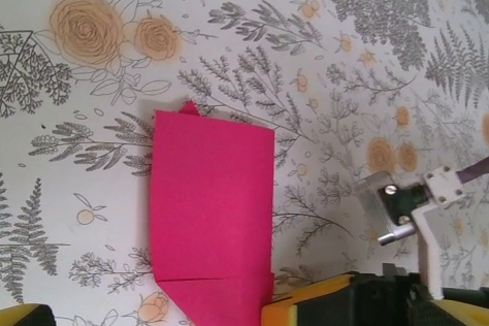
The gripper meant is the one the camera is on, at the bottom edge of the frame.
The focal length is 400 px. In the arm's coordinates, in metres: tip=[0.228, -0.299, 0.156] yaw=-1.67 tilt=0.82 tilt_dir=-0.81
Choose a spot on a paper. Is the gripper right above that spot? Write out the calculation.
Paper: pixel (208, 224)
Spot straight below the gripper: (79, 270)
Error right in the image: about 0.074 m
Error up in the image: about 0.023 m
Image right, in the arm's axes = (cos(yaw), sin(yaw)) = (cos(-1.67), sin(-1.67)) = (-0.099, -0.995)
Image up, in the arm's axes = (-sin(yaw), cos(yaw)) = (0.995, -0.099)
Move = error right * image right + error up * image up = 0.074 * (-0.099, -0.995) + 0.023 * (0.995, -0.099) = (0.016, -0.076) m
New position = tip + move = (0.228, -0.299) + (0.016, -0.076) = (0.244, -0.375) m
Distance to move = sqrt(0.016^2 + (-0.076)^2) = 0.078 m
Lined up (within 0.02 m)? 0.078 >= 0.02, so no
